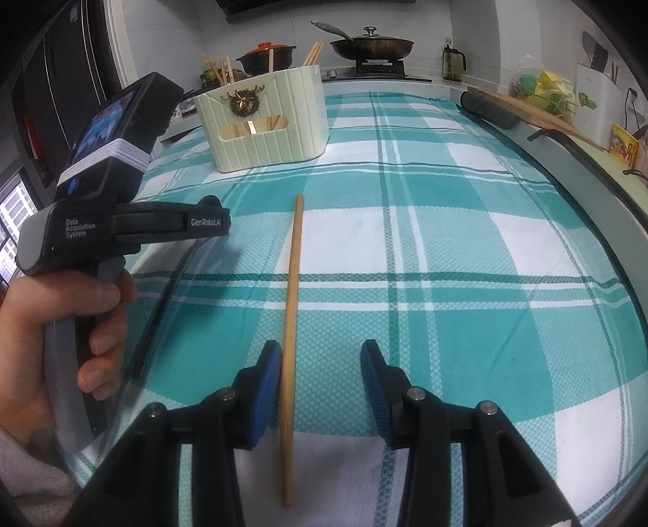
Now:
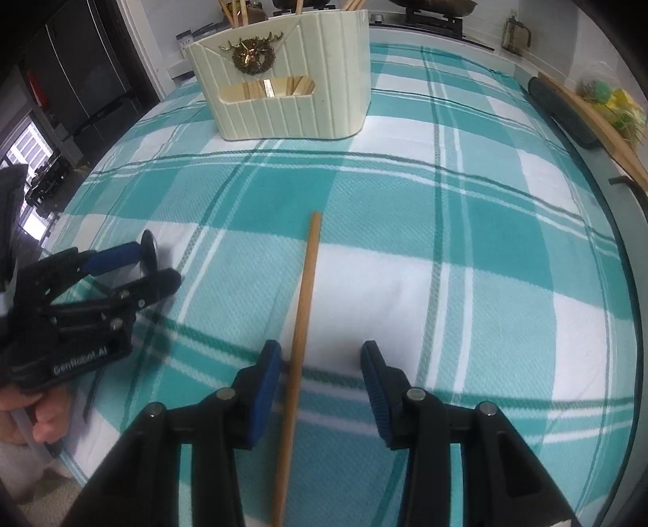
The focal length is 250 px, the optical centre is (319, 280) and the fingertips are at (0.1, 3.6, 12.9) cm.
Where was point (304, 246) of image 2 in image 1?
[292, 212]
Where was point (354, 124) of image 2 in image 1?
[318, 149]
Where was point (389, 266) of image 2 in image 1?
[352, 214]
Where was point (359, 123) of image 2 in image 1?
[321, 149]
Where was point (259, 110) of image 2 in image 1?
[248, 144]
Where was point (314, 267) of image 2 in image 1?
[301, 220]
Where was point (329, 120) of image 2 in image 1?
[300, 146]
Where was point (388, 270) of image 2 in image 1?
[351, 215]
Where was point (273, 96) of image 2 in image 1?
[256, 133]
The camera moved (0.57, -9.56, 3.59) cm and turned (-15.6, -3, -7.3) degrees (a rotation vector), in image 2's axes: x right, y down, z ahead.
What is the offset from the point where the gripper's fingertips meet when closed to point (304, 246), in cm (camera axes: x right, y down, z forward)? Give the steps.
Same point in image 1: (292, 212)
Lens distortion: small
With the camera's turn undone = (292, 212) rotated by (15.6, 3, 7.3) degrees = (317, 129)
Shift in y = 129 - 246 = -117 px
Pixels from centre = 129 - 280 = -151 px
Depth = (focal length * move down - pixels from centre * move ahead) / shift = (250 * (-9.56) - (-151) * 3.59) / (-117) = (-2390 - (-542.09)) / (-117) = -1847.91 / (-117) = 15.8 cm
Right of the camera = (x - centre x) * depth / focal length = (304 - 319) * 15.8 / 250 = -0.9 cm
Down from the camera = (y - centre y) * depth / focal length = (246 - 280) * 15.8 / 250 = -2.1 cm
From the fingertips = (right, down, depth) - fingertips = (-0.9, -2.1, 15.8) - (0.1, 3.6, 12.9) = (-1.0, -5.7, 2.9) cm
If I closed now, would that point be between the fingertips? no
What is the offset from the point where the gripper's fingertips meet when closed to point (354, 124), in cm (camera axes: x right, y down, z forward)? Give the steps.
Same point in image 1: (318, 149)
Lens distortion: large, but it has little effect on this depth
With the camera's turn undone = (318, 149) rotated by (15.6, 3, 7.3) degrees = (358, 46)
Shift in y = 46 - 124 = -78 px
Pixels from centre = 46 - 280 = -234 px
Depth = (focal length * move down - pixels from centre * move ahead) / shift = (250 * (-9.56) - (-234) * 3.59) / (-78) = (-2390 - (-840.06)) / (-78) = -1549.94 / (-78) = 19.9 cm
Right of the camera ≈ 3.3 cm
Down from the camera ≈ -14.6 cm
From the fingertips = (right, down, depth) - fingertips = (3.3, -14.6, 19.9) - (0.1, 3.6, 12.9) = (3.2, -18.2, 7.0) cm
If I closed now, would that point be between the fingertips? no
